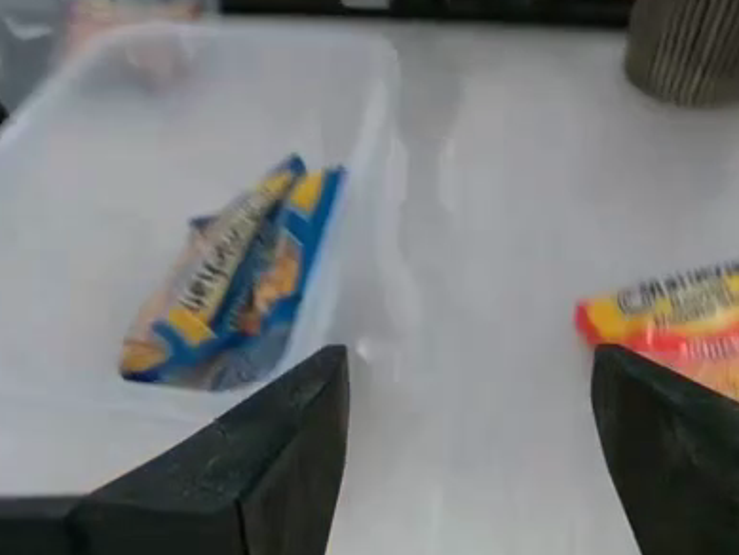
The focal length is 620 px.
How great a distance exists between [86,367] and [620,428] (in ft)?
1.259

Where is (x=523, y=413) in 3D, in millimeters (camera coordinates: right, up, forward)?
(93, -81, 362)

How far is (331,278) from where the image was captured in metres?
0.296

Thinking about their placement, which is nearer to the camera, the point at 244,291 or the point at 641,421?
the point at 641,421

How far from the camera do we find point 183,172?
20.65 inches

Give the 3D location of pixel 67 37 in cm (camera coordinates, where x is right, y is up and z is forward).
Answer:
(-23.5, 18.9, 49.7)

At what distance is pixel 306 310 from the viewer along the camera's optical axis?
284 mm

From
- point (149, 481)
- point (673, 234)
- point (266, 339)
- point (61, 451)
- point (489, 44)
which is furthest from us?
point (489, 44)

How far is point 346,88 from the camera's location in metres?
0.369

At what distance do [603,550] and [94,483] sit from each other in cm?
27.8

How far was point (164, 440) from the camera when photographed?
1.209 feet

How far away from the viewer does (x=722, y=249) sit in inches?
17.11

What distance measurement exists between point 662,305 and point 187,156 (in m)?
0.395

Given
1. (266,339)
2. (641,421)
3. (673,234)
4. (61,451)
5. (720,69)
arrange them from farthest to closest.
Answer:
(720,69), (673,234), (61,451), (266,339), (641,421)

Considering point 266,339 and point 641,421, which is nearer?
point 641,421

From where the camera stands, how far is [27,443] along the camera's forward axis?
373mm

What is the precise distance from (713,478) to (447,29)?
0.663 meters

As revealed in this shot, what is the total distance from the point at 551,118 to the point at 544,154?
0.053 m

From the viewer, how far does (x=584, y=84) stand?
583 millimetres

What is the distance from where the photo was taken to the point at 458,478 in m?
0.339

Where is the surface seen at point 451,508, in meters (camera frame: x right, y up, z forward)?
(0.044, -0.124, 0.328)

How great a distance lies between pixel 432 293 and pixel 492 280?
0.147 ft

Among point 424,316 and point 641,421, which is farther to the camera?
point 424,316
